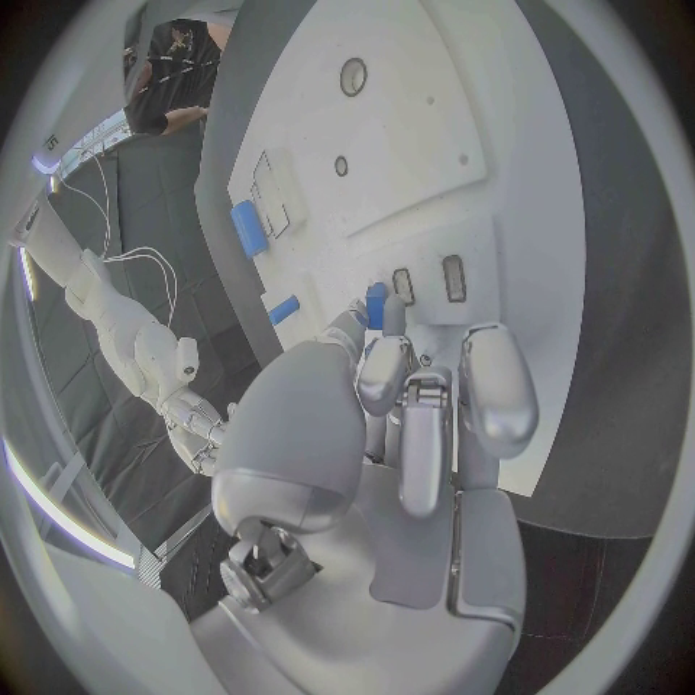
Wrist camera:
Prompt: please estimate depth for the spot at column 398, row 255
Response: That's 0.125 meters.

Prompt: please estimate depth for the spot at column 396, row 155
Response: That's 0.092 meters.

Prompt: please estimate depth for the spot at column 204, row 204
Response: That's 0.393 meters.

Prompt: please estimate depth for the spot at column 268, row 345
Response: That's 0.474 meters.

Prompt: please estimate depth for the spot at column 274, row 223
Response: That's 0.182 meters.

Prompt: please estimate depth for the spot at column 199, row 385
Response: That's 0.860 meters.

